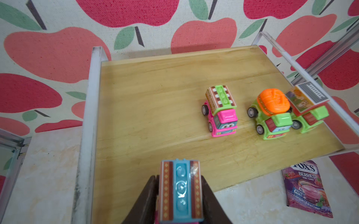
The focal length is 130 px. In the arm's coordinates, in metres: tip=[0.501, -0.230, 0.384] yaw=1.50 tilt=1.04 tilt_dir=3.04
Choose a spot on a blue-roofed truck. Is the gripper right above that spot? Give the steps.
Blue-roofed truck: pixel (180, 191)
Going straight down, the gripper lands at: (175, 182)
Error right in the image ≈ 0.002 m
Error up in the image ≈ -0.007 m
Image right, in the arm's axes = (cos(yaw), sin(yaw)) = (cos(1.50), sin(1.50)) = (0.071, 0.997)
Image up, in the arm's axes = (-sin(yaw), cos(yaw)) = (-0.997, 0.071)
Move = error right × image right + error up × image up = 0.002 × (0.071, 0.997) + (-0.007) × (-0.997, 0.071) = (0.007, 0.001) m
Target = tip + move = (0.501, -0.230) + (0.007, 0.001) = (0.508, -0.229) m
Length of the move = √(0.007² + 0.001²) = 0.007 m
Lined up (within 0.02 m)? 0.007 < 0.02, so yes
